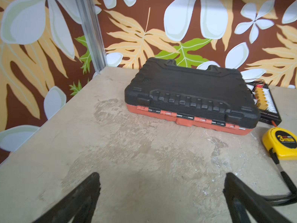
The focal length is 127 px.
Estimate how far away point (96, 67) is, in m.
0.47
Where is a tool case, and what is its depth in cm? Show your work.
Position in the image: (191, 97)
Opposite edges: (129, 84), (256, 105)
Size in pixels = √((256 − 129)² + (105 − 84)²) = 129 px
True size ≈ 25.4 cm
Depth = focal length × true size ÷ size in pixels = 127 × 25.4 ÷ 129 = 25.0 cm
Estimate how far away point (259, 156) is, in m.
0.23
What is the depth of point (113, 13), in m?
0.40
